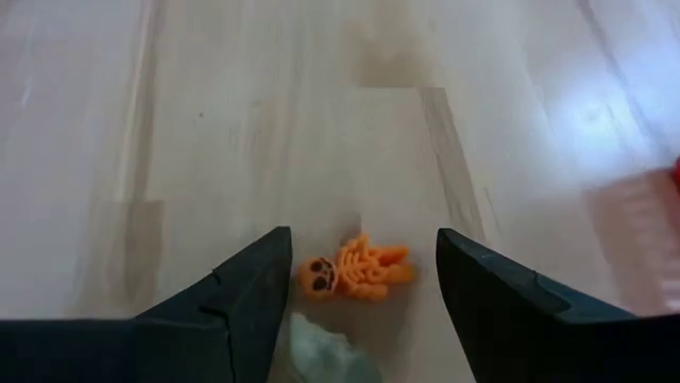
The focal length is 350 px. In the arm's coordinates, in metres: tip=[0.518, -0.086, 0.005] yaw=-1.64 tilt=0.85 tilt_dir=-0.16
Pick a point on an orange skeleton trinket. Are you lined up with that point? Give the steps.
Orange skeleton trinket: pixel (353, 268)
Spot straight below the gripper: (371, 247)
Gap right in the picture ~ -0.006 m
Gap up in the picture ~ -0.007 m
Picture right, in the arm's axes = (cos(yaw), sin(yaw)) = (cos(-1.64), sin(-1.64)) = (-0.069, -0.998)
Picture up, in the arm's axes = (-sin(yaw), cos(yaw)) = (0.998, -0.069)
Move = gap right * picture right + gap up * picture up = -0.006 * (-0.069, -0.998) + (-0.007) * (0.998, -0.069) = (-0.007, 0.006) m
New position = tip + move = (0.518, -0.086) + (-0.007, 0.006) = (0.511, -0.080) m
Distance to move = sqrt((-0.007)**2 + 0.006**2) = 0.009 m
Lined up (within 0.02 m)? 0.009 < 0.02, so yes
